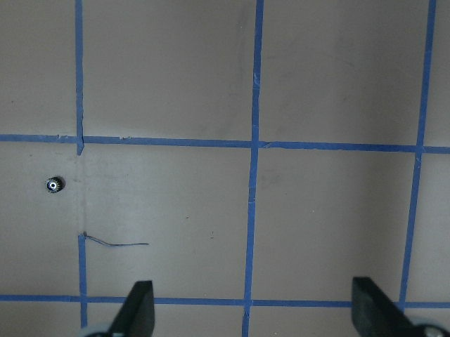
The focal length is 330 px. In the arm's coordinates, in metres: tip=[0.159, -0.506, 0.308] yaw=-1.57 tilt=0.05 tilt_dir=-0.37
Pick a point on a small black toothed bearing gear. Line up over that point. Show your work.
Small black toothed bearing gear: pixel (55, 184)
Going straight down, the gripper lands at: (231, 194)
Offset right in the picture ≈ -0.248 m
Offset up in the picture ≈ 0.022 m
Picture right, in the arm's axes = (cos(yaw), sin(yaw)) = (cos(-1.57), sin(-1.57)) = (0.001, -1.000)
Picture up, in the arm's axes = (-sin(yaw), cos(yaw)) = (1.000, 0.001)
Move = offset right × picture right + offset up × picture up = -0.248 × (0.001, -1.000) + 0.022 × (1.000, 0.001) = (0.022, 0.248) m
New position = tip + move = (0.159, -0.506) + (0.022, 0.248) = (0.181, -0.258) m
Distance to move = √(0.022² + 0.248²) = 0.249 m
Lined up to begin with (within 0.02 m)? 0.249 ≥ 0.02, so no
